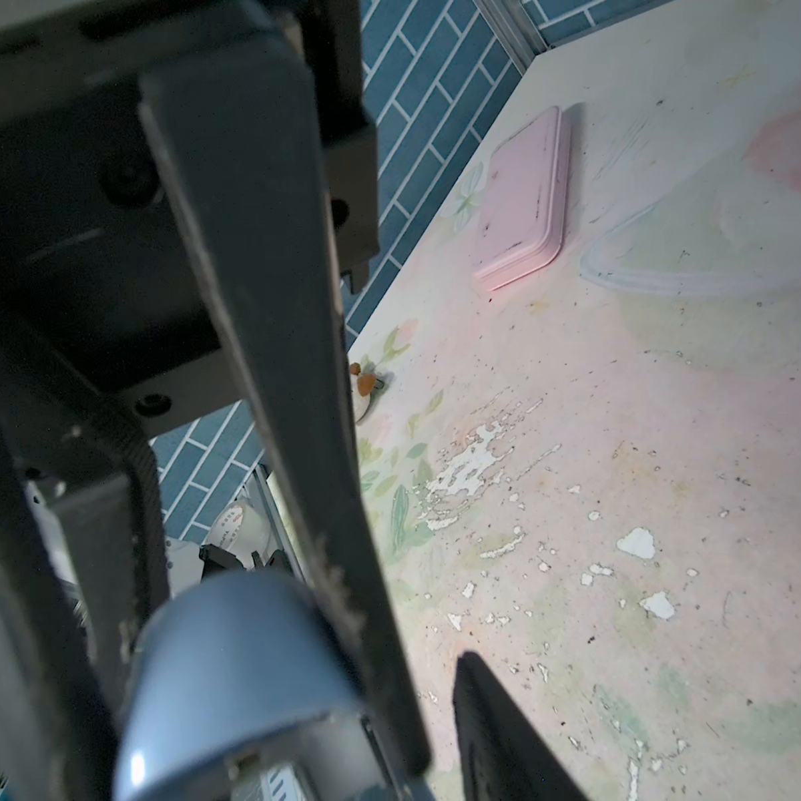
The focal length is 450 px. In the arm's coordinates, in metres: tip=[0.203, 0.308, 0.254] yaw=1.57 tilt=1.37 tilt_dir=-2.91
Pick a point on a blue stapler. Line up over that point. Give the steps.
Blue stapler: at (236, 666)
Spot straight below the gripper: (726, 798)
Offset right in the picture ≈ 0.023 m, after correcting for the viewing angle (in raw pixels, the point is left of the landing spot)
Offset up in the picture ≈ -0.012 m, after correcting for the viewing angle (in raw pixels, the point is above the landing spot)
Picture right, in the arm's axes = (cos(yaw), sin(yaw)) = (cos(1.57), sin(1.57)) = (0.001, 1.000)
Picture up, in the arm's axes = (-sin(yaw), cos(yaw)) = (-1.000, 0.001)
Move = offset right · picture right + offset up · picture up = 0.023 · (0.001, 1.000) + (-0.012) · (-1.000, 0.001) = (0.012, 0.023) m
New position = tip + move = (0.203, 0.308) + (0.012, 0.023) = (0.215, 0.331) m
Distance to move = √(0.012² + 0.023²) = 0.026 m
Lined up to begin with (within 0.02 m)? 0.026 ≥ 0.02, so no
